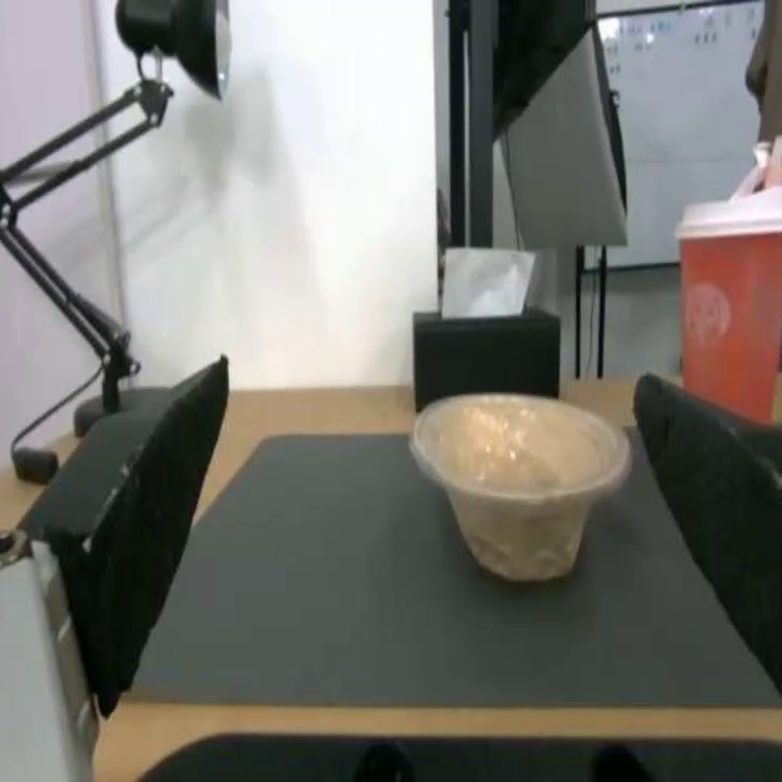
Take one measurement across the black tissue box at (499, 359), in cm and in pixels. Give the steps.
Physical size ~ 19.6 cm
Edge pixels: (414, 362), (560, 358)
Size in pixels = sqrt((560 - 414)**2 + (362 - 358)**2) = 146 px
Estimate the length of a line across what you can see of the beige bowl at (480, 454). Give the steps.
Physical size ~ 14.1 cm
Edge pixels: (419, 418), (586, 518)
Size in pixels = sqrt((586 - 419)**2 + (518 - 418)**2) = 195 px
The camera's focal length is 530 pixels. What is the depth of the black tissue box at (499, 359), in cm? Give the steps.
Distance from the camera = focal length * physical size / size in pixels = 530 * 19.6 / 146 = 71.2 cm
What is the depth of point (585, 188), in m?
1.764
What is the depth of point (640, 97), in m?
2.410
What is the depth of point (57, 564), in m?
0.074
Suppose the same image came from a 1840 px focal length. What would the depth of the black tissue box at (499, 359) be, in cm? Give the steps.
Distance from the camera = focal length * physical size / size in pixels = 1840 * 19.6 / 146 = 247.0 cm
